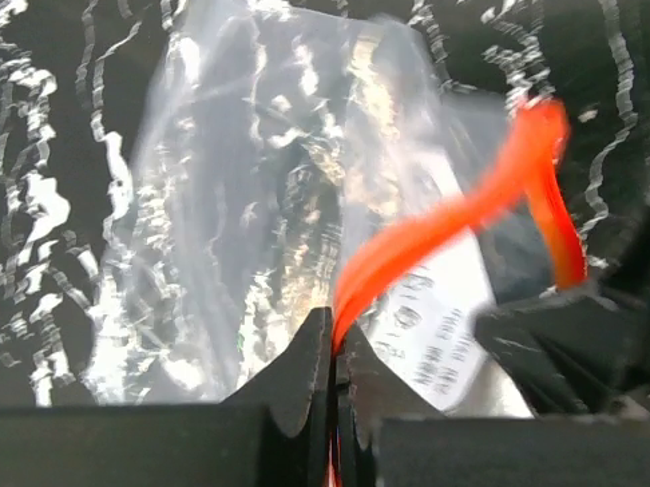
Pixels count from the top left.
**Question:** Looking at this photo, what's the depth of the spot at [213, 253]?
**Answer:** 31.1 cm.

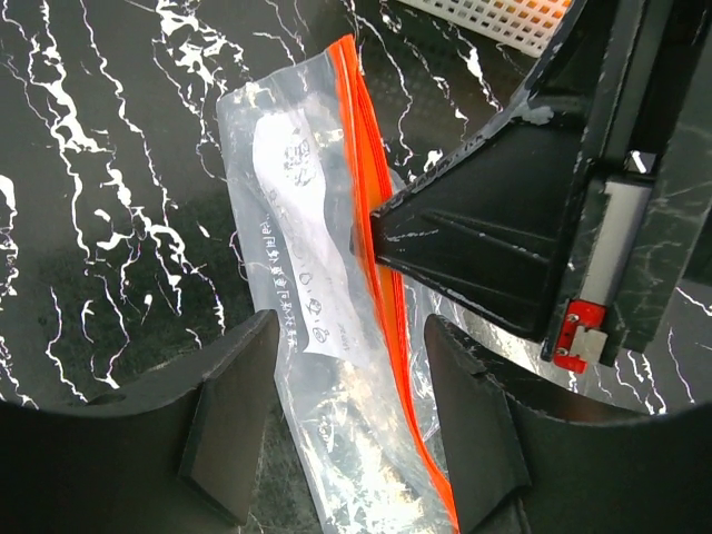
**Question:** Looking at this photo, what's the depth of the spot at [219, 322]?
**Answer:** 29.6 cm.

